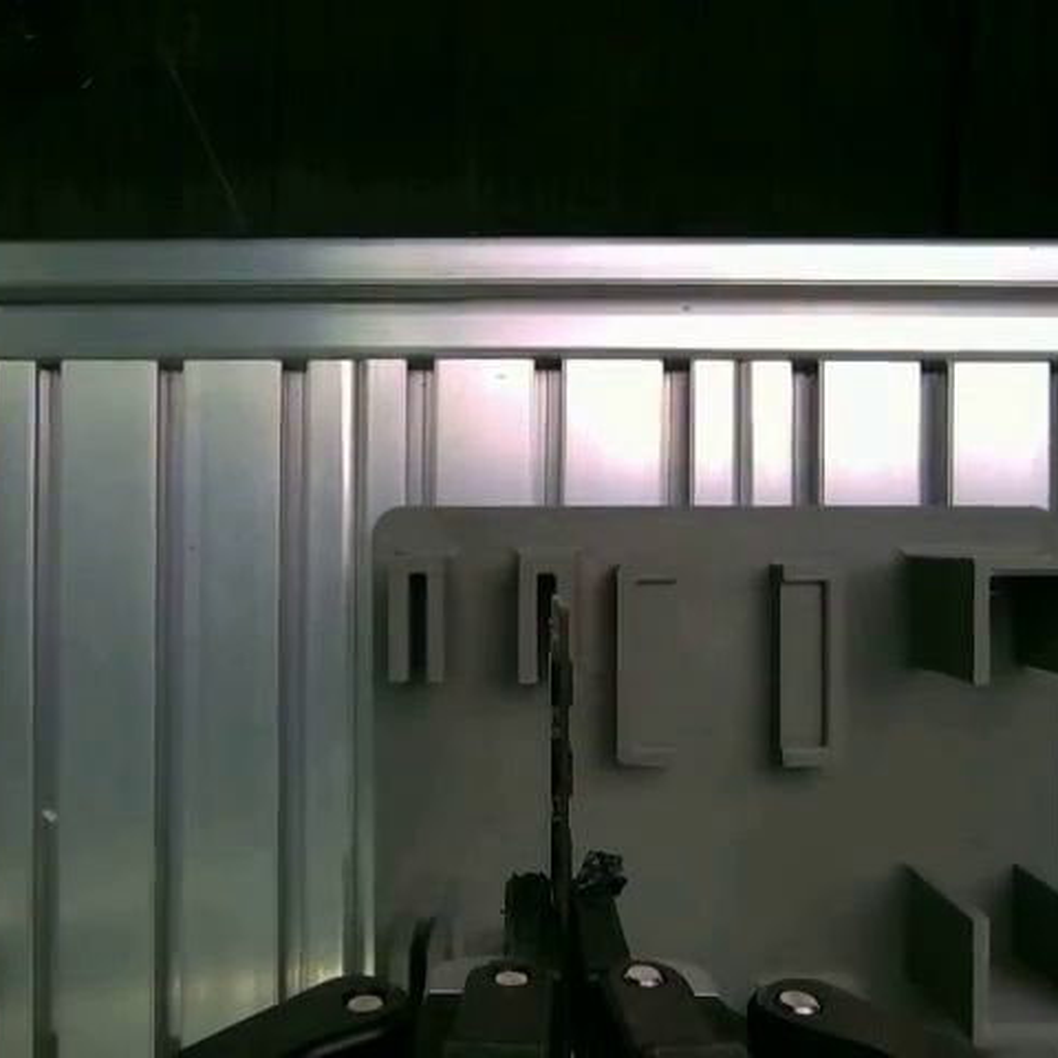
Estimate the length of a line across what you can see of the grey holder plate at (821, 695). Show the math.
Real span: about 14.4 cm
Edges: (748, 510), (748, 988)
Span in the image = 988 - 510 = 478 px
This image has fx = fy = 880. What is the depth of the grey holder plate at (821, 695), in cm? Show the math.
Distance from the camera = focal length * real span / span in the image = 880 * 14.4 / 478 = 26.5 cm
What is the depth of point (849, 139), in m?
1.020
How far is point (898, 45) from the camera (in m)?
1.019
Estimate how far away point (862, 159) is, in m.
1.019
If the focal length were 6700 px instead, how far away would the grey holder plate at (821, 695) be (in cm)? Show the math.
Distance from the camera = focal length * real span / span in the image = 6700 * 14.4 / 478 = 201.8 cm
